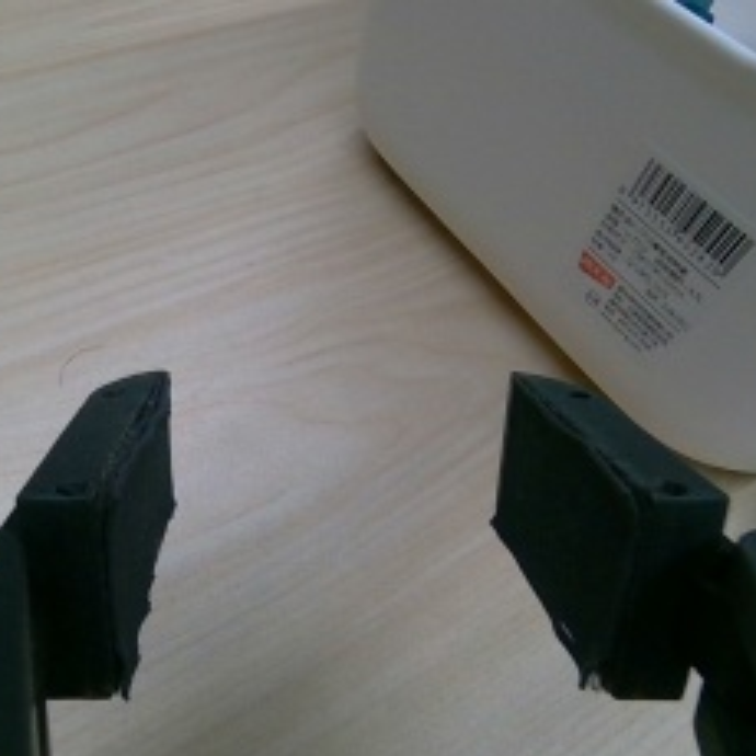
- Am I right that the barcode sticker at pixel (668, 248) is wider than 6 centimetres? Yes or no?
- No
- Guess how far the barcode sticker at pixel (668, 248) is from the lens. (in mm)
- 136 millimetres
